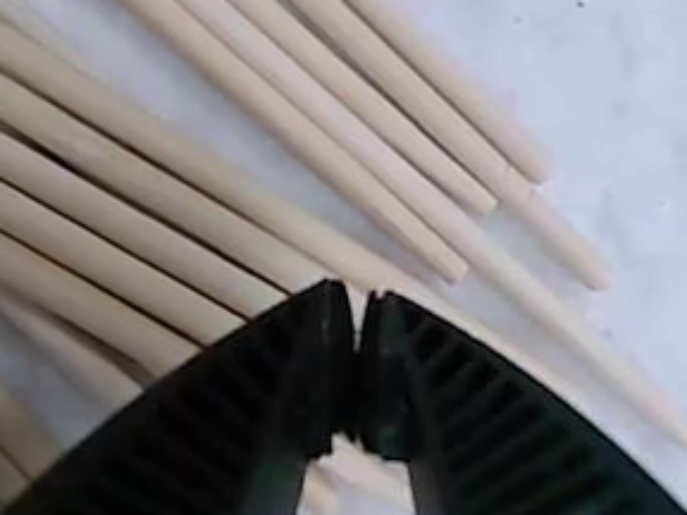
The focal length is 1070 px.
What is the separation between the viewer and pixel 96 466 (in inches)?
4.08

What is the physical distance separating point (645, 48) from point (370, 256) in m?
0.07

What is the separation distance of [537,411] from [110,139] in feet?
0.27

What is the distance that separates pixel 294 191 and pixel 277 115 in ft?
0.04

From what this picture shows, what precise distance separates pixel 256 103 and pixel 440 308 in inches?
1.67

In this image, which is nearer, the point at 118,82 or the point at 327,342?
the point at 327,342

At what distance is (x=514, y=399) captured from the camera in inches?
4.39

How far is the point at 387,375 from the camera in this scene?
11.9 centimetres

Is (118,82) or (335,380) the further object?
(118,82)

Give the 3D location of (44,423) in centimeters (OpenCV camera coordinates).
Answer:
(-4.2, 2.3, 15.6)

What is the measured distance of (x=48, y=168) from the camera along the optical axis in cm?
15.7

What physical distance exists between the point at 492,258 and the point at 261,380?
0.202ft

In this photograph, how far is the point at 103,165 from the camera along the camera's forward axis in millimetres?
158

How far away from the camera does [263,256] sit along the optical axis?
160 mm

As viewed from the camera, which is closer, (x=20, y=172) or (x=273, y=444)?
(x=273, y=444)

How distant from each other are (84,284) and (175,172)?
0.83 inches

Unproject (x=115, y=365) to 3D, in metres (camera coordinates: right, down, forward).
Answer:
(-0.032, 0.015, 0.155)

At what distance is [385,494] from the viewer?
0.533 feet

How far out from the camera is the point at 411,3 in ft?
0.60

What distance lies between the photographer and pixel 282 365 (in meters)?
0.12

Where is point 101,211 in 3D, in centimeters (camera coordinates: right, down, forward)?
(-3.4, -0.7, 15.7)
